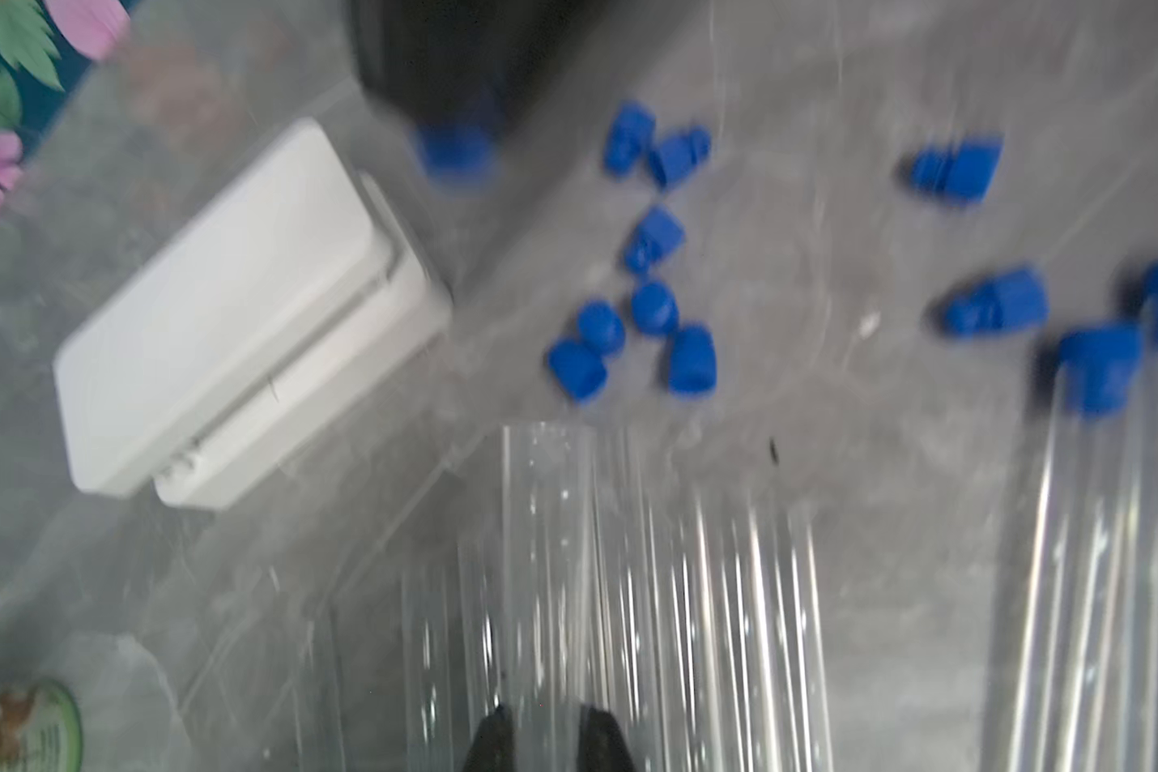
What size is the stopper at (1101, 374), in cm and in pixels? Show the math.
Actual span ≈ 2.2 cm
Endpoints: (1101, 325), (1101, 416)
Span in pixels = 416 - 325 = 91 px
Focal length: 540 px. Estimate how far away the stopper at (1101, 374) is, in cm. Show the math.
Distance = focal length · actual span / span in pixels = 540 · 2.2 / 91 = 13.1 cm
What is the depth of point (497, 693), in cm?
18.3
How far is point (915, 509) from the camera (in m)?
0.15
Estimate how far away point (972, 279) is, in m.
0.16
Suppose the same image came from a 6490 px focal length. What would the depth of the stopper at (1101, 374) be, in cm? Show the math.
Distance = focal length · actual span / span in pixels = 6490 · 2.2 / 91 = 156.9 cm
